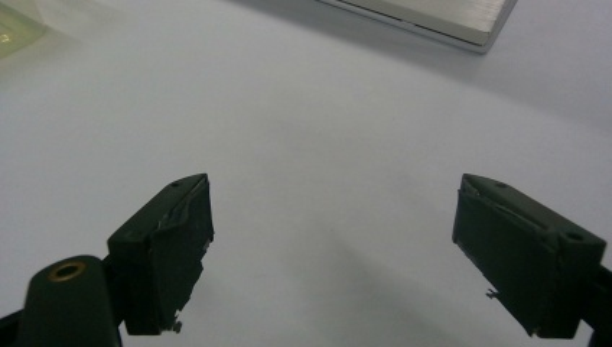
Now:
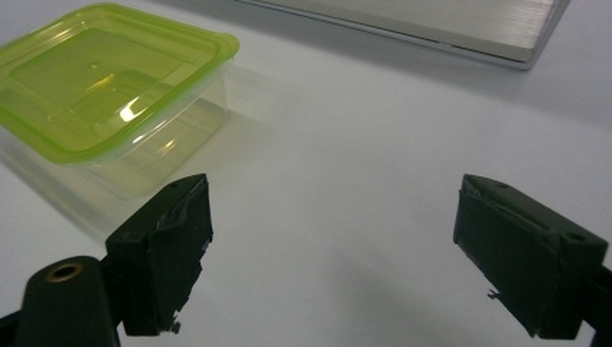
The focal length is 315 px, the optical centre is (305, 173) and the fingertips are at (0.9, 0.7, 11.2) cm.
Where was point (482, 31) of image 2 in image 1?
[444, 11]
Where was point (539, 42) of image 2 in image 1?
[495, 27]
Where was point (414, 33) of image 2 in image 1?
[380, 10]
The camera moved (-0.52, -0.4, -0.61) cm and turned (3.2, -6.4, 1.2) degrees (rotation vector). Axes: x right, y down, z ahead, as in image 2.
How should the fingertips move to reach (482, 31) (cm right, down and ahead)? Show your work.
Same point in image 1: (444, 11)
Lens distortion: small
Corrected for the turn = (444, 11) rotated by (-3.2, 6.4, -1.2) degrees = (480, 21)
Parallax in y = 21 - 31 = -10 px
Pixels from centre = 21 - 173 = -152 px
Depth = (focal length × move down - pixels from centre × move ahead) / parallax = (315 × (-0.4) - (-152) × (-0.61)) / (-10) = (-126 - 92.72) / (-10) = -218.72 / (-10) = 21.9 cm
Right of the camera ≈ 12.5 cm
Down from the camera ≈ -10.0 cm
From the fingertips = (right, down, depth) - fingertips = (12.5, -10.0, 21.9) - (0.9, 0.7, 11.2) = (11.6, -10.7, 10.7) cm
Would the fingertips close on that exact spot? no
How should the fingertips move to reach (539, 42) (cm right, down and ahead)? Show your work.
Same point in image 1: (495, 27)
Lens distortion: small
Corrected for the turn = (495, 27) rotated by (-3.2, 6.4, -1.2) degrees = (538, 33)
Parallax in y = 33 - 42 = -9 px, too small to triangulate
Depth ≈ 21.3 cm
Right of the camera ≈ 16.0 cm
Down from the camera ≈ -8.9 cm
From the fingertips = (right, down, depth) - fingertips = (16.0, -8.9, 21.3) - (0.9, 0.7, 11.2) = (15.1, -9.6, 10.1) cm
Would the fingertips close on that exact spot? no
